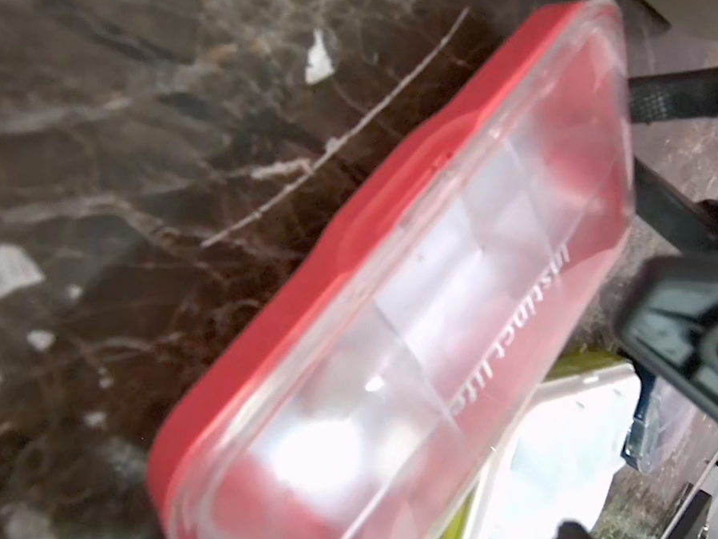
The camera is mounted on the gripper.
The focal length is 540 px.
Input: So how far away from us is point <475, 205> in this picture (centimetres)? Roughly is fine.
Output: approx. 9cm
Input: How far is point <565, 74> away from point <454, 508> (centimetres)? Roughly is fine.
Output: approx. 8cm
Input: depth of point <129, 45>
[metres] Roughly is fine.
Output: approx. 0.07m
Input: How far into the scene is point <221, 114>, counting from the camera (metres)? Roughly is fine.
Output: approx. 0.08m
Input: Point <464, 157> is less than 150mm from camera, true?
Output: yes
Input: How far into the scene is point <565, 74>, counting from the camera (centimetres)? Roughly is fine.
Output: approx. 10cm
